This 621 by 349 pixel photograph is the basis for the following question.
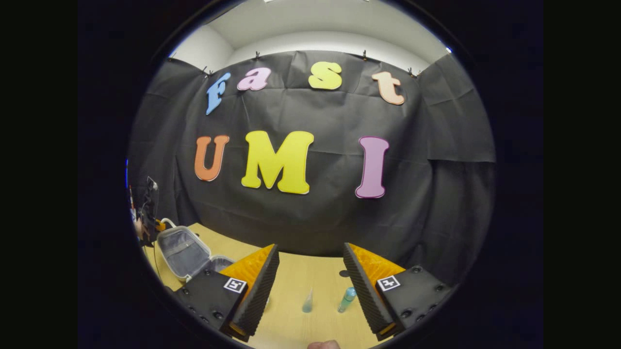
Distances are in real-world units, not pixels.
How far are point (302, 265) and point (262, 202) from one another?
42.0 centimetres

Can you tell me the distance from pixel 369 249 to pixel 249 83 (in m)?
1.449

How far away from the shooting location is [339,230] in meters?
0.730

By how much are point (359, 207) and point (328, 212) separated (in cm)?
15.4

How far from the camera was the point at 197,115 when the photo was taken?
872mm

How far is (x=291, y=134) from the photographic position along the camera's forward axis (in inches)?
29.42

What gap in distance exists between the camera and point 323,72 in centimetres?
75.7

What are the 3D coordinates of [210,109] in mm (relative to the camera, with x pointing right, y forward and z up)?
(-787, 870, 595)

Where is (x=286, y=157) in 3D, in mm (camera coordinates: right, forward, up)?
(-129, 745, 110)

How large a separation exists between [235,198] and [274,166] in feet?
1.054

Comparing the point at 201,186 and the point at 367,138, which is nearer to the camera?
the point at 367,138

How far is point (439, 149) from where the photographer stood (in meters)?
0.704

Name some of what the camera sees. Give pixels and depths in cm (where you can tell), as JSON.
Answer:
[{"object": "wooden table", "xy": [291, 272], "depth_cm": 56.2}, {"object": "clear blue tube", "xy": [307, 302]}, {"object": "blue-capped bottle", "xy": [346, 299]}, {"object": "open suitcase", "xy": [186, 249]}]

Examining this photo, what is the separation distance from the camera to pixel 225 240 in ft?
2.402

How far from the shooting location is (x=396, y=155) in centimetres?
71.4

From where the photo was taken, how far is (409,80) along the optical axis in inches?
29.01
